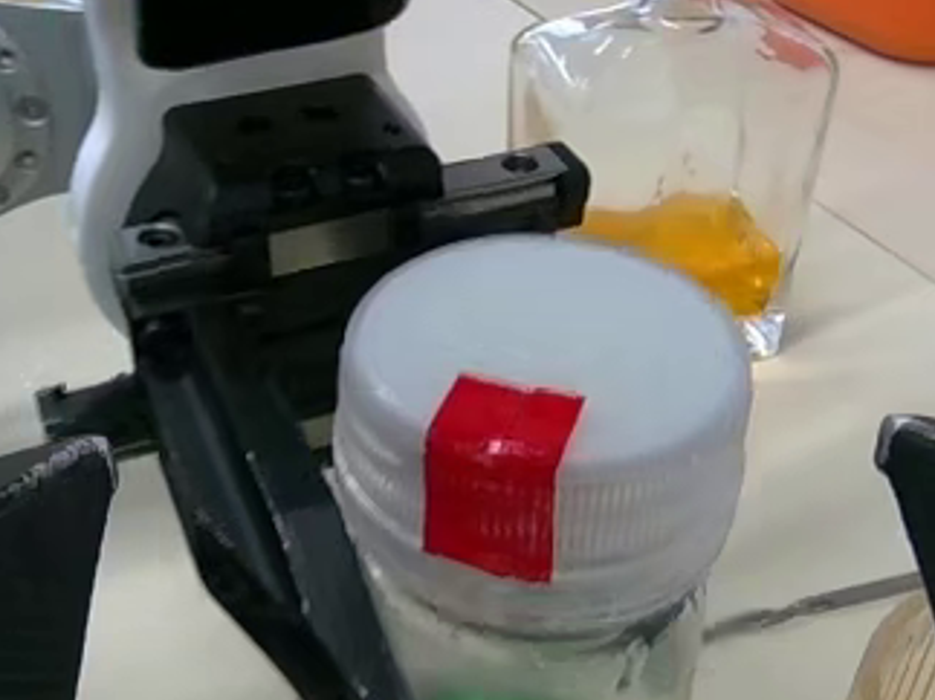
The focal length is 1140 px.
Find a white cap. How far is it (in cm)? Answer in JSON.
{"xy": [484, 325], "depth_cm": 9.7}
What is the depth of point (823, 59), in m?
0.352
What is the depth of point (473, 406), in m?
0.089
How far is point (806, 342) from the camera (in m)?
0.421
